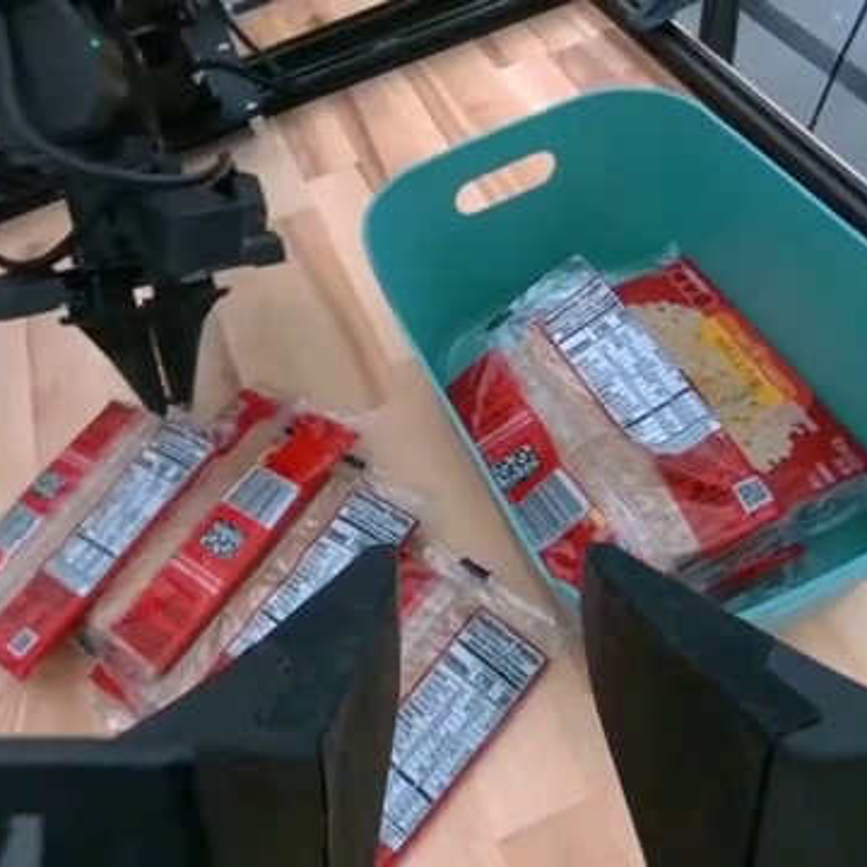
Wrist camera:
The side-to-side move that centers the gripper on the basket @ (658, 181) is 12 cm to the right.
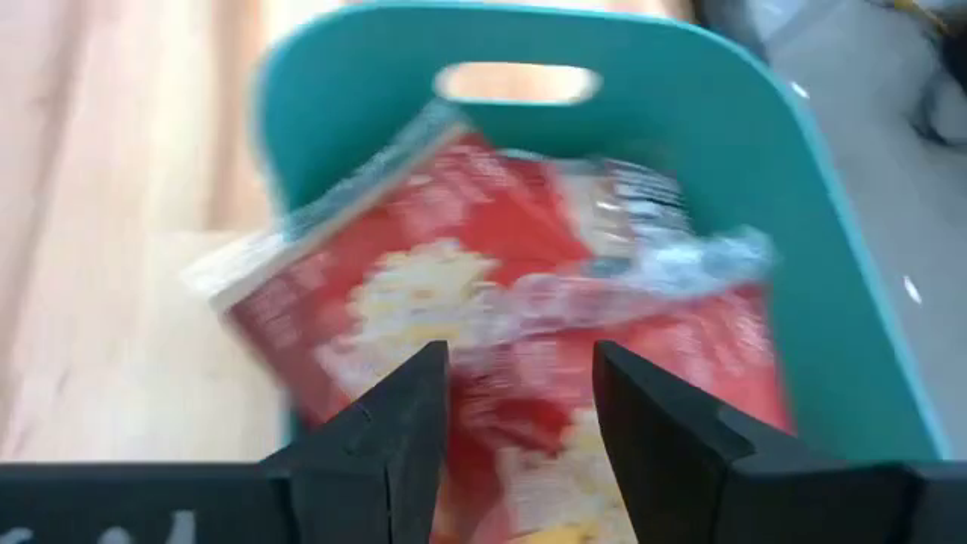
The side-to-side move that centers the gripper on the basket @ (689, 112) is 7 cm to the right.
